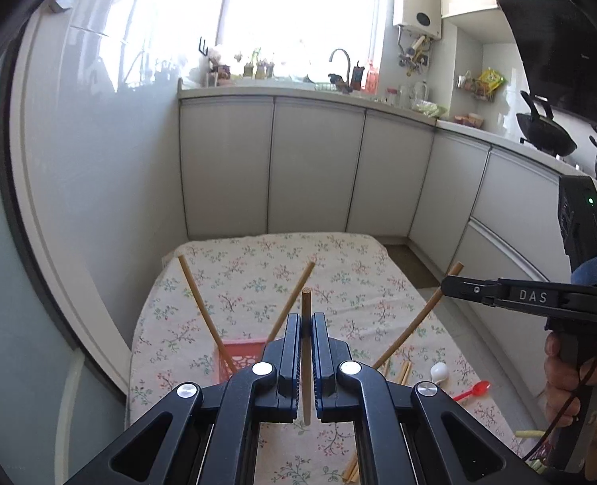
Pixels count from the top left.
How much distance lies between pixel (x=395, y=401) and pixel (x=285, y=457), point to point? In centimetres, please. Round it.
About 29 cm.
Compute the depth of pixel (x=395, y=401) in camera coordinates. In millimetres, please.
About 62 mm.
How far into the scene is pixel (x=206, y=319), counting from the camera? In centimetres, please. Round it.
About 27 cm.
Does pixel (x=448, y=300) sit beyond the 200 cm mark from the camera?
No.
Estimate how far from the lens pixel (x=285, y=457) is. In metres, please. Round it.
About 0.23 m.
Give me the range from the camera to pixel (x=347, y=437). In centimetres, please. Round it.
About 26 cm.
